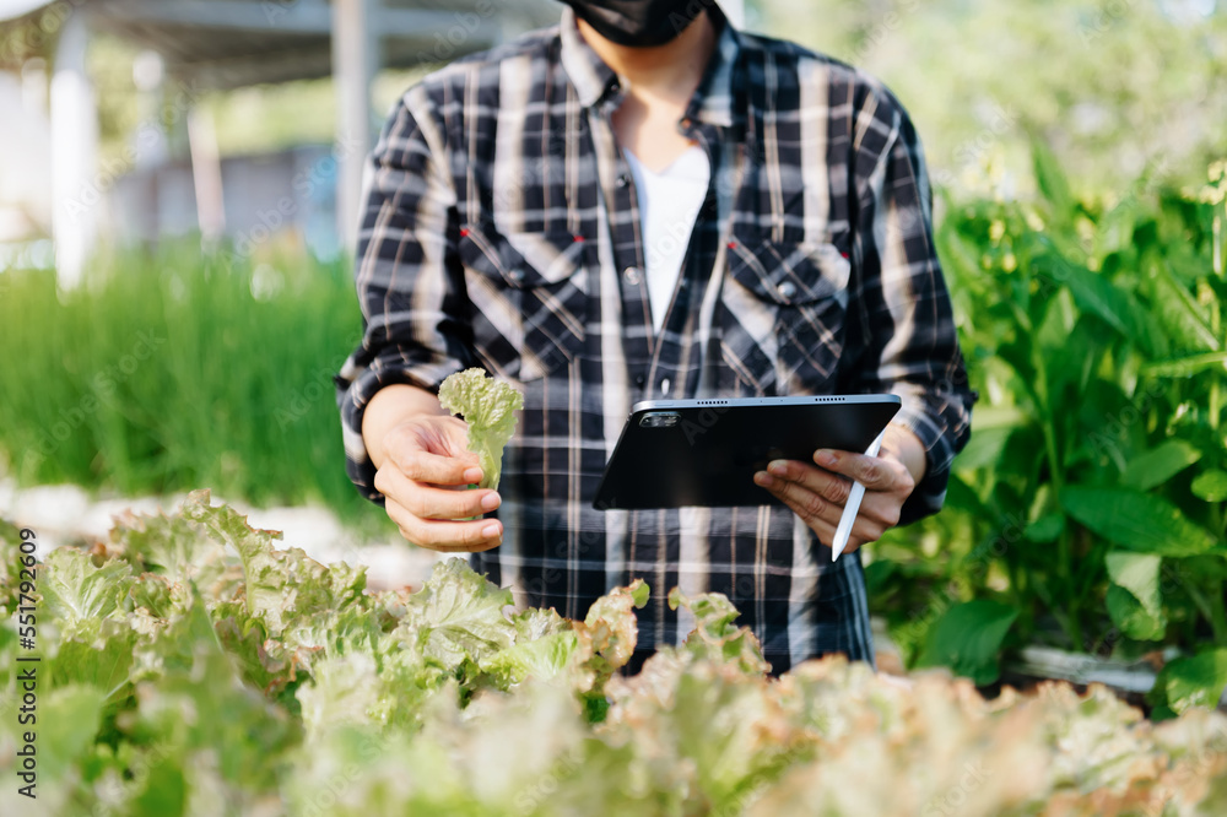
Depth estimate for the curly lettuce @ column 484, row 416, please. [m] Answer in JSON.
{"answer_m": 1.02}

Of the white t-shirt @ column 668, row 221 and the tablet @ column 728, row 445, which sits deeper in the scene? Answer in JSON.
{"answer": "white t-shirt"}

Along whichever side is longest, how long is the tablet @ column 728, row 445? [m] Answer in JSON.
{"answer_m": 0.25}

